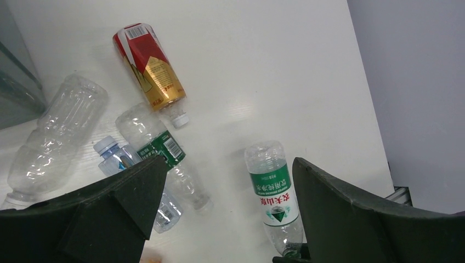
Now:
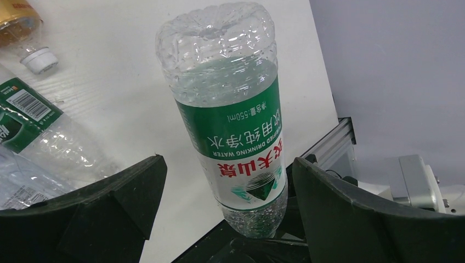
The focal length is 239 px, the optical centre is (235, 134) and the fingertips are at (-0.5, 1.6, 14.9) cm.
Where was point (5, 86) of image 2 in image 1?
[164, 135]
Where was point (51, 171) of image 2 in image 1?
[170, 192]
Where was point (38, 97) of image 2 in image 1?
[176, 143]
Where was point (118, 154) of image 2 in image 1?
[211, 188]
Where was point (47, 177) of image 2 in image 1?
[168, 195]
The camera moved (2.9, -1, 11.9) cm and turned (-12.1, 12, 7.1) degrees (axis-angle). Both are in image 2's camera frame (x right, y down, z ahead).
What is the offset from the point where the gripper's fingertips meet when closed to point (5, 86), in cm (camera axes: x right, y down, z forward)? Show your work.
In image 1: (164, 135)
Lens distortion: small
With the camera's turn undone = (164, 135) rotated by (12.1, -12, -7.1) degrees = (100, 95)
Parallax in x = 100 − 5 = 95 px
Pixels from centre = 100 − 235 = -135 px
Depth = (focal length × move right − pixels from centre × move ahead) / parallax = (239 × 2.9 − (-135) × 11.9) / 95 = (693.1 − (-1606.5)) / 95 = 2299.6 / 95 = 24.2 cm
Right of the camera ≈ -23.6 cm
Down from the camera ≈ -4.9 cm
From the fingertips = (right, down, depth) − fingertips = (-23.6, -4.9, 24.2) − (-0.5, 1.6, 14.9) = (-23.1, -6.5, 9.3) cm
Would the fingertips close on that exact spot? no
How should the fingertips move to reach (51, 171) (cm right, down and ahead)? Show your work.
In image 1: (170, 192)
Lens distortion: small
With the camera's turn undone = (170, 192) rotated by (12.1, -12, -7.1) degrees = (121, 154)
Parallax in x = 121 − 51 = 70 px
Pixels from centre = 121 − 235 = -114 px
Depth = (focal length × move right − pixels from centre × move ahead) / parallax = (239 × 2.9 − (-114) × 11.9) / 70 = (693.1 − (-1356.6)) / 70 = 2049.7 / 70 = 29.3 cm
Right of the camera ≈ -22.9 cm
Down from the camera ≈ 4.6 cm
From the fingertips = (right, down, depth) − fingertips = (-22.9, 4.6, 29.3) − (-0.5, 1.6, 14.9) = (-22.4, 3.0, 14.4) cm
Would the fingertips close on that exact spot? no
